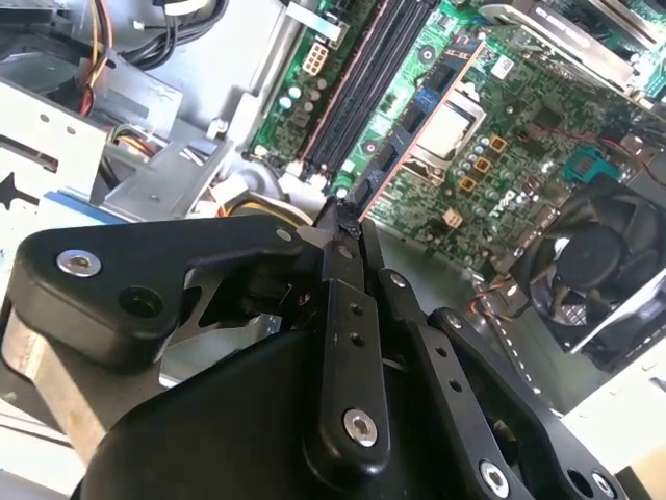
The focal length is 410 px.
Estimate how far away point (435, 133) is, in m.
0.307
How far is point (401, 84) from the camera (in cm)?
29.5
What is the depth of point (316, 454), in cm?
6.0
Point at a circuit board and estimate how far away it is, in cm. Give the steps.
Pixel: (308, 83)
Opposite edges: (289, 65), (333, 87)
Span in the image = √((333 - 289)² + (87 - 65)²) = 49 px
Actual span ≈ 3.4 cm
Depth = focal length × actual span / span in the image = 410 × 3.4 / 49 = 28.4 cm
